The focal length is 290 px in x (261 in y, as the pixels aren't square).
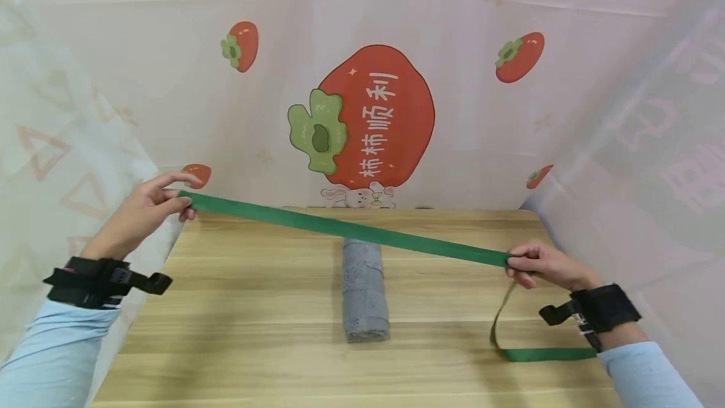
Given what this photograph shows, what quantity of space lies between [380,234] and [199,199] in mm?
258

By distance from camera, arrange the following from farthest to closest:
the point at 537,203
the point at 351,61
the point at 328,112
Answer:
the point at 537,203, the point at 328,112, the point at 351,61

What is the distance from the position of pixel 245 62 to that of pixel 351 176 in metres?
0.36

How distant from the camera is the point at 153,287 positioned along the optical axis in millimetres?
376

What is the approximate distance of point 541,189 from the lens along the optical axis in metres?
0.78

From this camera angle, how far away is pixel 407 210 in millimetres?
840

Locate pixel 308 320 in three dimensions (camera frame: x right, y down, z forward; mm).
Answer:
(-116, 278, 614)

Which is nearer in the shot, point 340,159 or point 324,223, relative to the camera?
point 324,223

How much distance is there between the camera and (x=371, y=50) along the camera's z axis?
0.50 m

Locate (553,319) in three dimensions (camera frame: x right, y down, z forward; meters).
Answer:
(0.292, 0.197, 0.429)

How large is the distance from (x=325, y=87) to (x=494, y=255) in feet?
1.43

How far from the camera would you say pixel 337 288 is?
0.66 m

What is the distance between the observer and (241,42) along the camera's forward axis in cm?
45.3

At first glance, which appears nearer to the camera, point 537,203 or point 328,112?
point 328,112

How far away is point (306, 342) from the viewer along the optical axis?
585mm

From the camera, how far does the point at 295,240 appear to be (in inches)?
29.93

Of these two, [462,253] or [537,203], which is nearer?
[462,253]

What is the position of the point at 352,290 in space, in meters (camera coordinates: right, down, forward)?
(-0.021, 0.197, 0.584)

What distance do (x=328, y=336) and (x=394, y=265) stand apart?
232mm

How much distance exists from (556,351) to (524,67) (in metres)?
0.61

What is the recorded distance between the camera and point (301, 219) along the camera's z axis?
1.332 ft

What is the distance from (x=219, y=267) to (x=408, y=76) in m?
0.64

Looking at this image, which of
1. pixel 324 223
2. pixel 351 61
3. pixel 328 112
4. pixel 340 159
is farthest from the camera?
pixel 340 159
